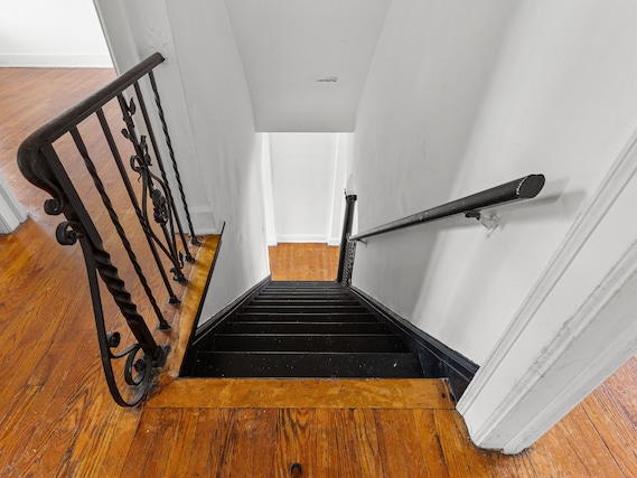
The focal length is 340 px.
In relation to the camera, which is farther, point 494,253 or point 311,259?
point 311,259

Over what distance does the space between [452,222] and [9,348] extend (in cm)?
172

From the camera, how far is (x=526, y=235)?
2.63 feet

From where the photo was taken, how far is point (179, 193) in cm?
165

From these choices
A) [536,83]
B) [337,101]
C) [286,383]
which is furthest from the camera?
[337,101]

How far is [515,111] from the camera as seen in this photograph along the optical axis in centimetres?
86

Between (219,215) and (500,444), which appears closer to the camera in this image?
(500,444)

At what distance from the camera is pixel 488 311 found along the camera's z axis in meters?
0.97

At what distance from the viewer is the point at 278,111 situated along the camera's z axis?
3611 mm

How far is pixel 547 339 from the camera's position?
2.20 ft

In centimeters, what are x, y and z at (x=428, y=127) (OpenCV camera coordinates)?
(47, -49, 148)

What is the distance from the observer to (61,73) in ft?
13.2

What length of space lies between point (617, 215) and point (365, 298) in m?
2.52

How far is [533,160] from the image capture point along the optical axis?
0.78 m

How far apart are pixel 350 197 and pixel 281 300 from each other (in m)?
1.82

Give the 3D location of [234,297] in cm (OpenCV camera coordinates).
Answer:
(-65, 45, 256)

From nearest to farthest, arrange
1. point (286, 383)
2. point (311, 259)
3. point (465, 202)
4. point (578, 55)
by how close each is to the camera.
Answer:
1. point (578, 55)
2. point (465, 202)
3. point (286, 383)
4. point (311, 259)

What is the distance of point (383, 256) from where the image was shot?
8.12 feet

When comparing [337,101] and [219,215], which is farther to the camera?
[337,101]

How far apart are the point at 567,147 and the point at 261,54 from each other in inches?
109

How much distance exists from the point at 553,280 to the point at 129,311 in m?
1.08

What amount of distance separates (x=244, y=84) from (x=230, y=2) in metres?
0.84

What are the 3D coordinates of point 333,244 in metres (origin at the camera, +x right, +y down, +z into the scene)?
(0.27, 0.11, 6.41)
